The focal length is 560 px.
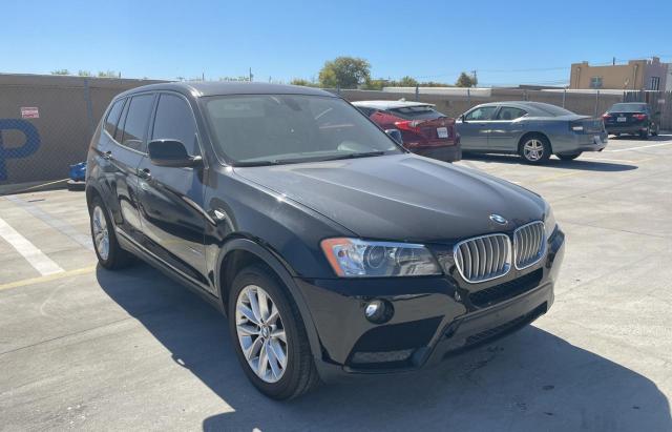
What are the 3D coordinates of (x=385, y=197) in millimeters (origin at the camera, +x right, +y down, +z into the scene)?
(270, -102, 3057)

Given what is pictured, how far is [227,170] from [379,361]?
148cm

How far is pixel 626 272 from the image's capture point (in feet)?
16.9

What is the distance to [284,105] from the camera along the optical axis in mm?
4277

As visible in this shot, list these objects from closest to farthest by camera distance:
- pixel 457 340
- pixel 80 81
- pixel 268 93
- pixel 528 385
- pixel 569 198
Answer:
pixel 457 340
pixel 528 385
pixel 268 93
pixel 569 198
pixel 80 81

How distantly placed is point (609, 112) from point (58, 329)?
72.1ft

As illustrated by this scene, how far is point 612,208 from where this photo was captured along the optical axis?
319 inches

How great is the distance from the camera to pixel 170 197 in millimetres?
3801

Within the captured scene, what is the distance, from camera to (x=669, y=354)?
357cm

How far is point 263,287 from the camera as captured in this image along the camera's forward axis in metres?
2.94

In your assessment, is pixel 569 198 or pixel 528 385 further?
pixel 569 198

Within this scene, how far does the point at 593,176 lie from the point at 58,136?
1091cm

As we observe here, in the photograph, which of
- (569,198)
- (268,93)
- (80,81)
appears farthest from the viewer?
(80,81)

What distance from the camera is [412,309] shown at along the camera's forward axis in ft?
8.59

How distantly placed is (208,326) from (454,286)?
7.12ft

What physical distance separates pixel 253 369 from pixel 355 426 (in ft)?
2.22

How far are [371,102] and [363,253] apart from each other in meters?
10.5

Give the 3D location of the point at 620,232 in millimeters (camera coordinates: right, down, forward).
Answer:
(3340, 198, 6637)

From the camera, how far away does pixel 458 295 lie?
271 centimetres

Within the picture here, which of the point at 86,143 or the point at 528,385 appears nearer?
the point at 528,385

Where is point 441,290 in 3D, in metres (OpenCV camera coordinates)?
(0.50, 0.35, 2.67)

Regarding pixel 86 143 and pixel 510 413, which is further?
pixel 86 143

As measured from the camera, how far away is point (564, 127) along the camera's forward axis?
41.4ft
